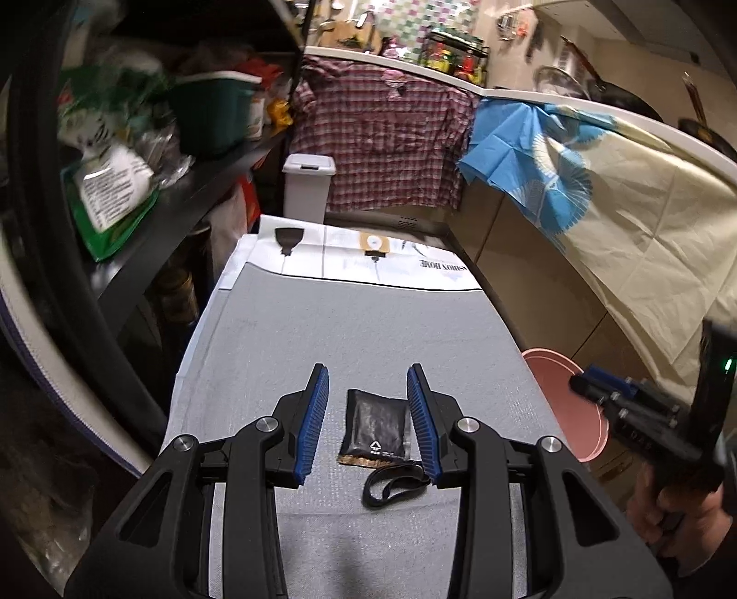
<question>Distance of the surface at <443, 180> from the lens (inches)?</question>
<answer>Approx. 48 inches.</answer>
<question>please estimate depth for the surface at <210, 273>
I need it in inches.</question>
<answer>Approx. 23 inches.</answer>
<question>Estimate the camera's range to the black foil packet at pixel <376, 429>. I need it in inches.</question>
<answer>Approx. 11 inches.</answer>
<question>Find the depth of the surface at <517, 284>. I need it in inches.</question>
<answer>Approx. 34 inches.</answer>
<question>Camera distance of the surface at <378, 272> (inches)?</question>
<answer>Approx. 20 inches.</answer>
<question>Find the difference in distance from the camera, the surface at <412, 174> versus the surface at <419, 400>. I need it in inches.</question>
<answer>Approx. 44 inches.</answer>
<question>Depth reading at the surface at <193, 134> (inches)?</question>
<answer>Approx. 14 inches.</answer>
